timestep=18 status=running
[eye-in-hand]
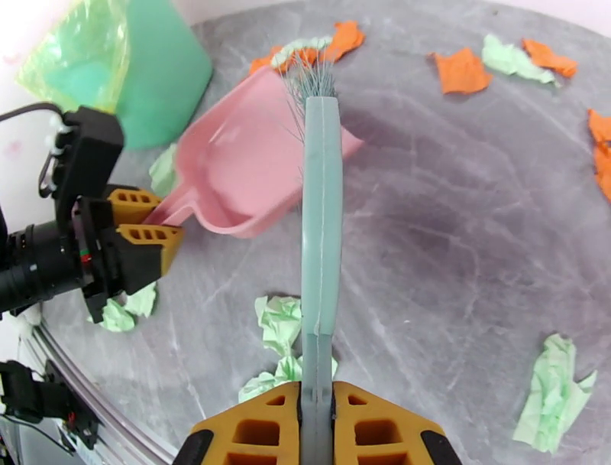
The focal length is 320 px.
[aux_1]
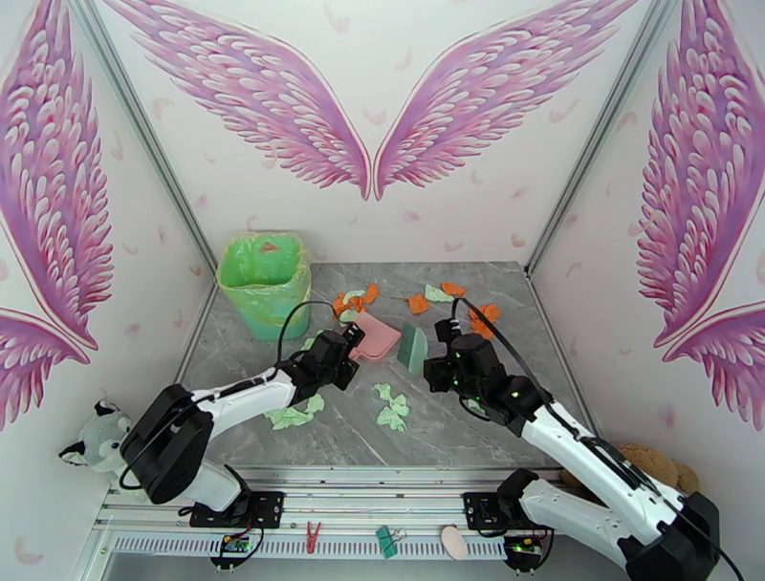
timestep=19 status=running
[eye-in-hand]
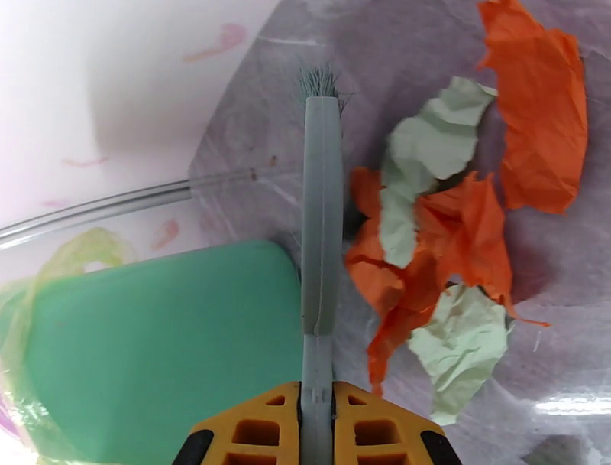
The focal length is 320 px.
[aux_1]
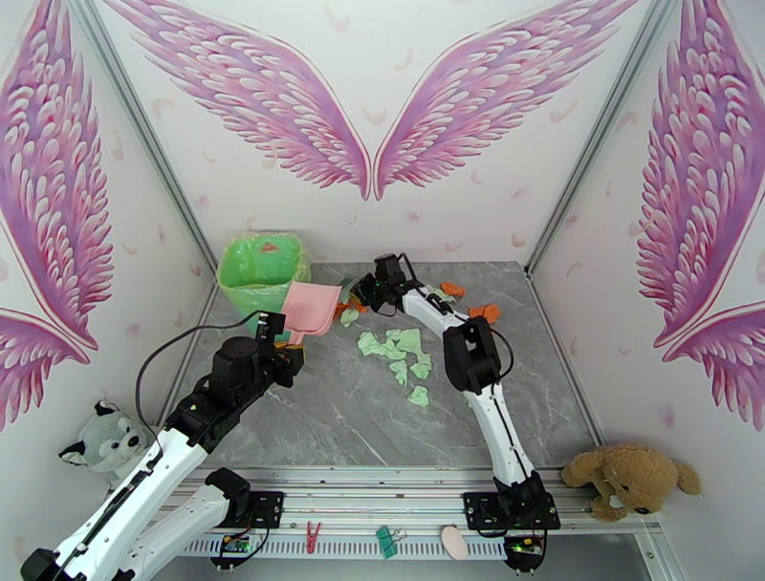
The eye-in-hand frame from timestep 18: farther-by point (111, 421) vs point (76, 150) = 6.8 inches.
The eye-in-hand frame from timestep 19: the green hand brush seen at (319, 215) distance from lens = 2.9 inches.
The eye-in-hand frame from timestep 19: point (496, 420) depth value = 4.9 inches.
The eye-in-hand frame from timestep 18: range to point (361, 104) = 13.3 inches.
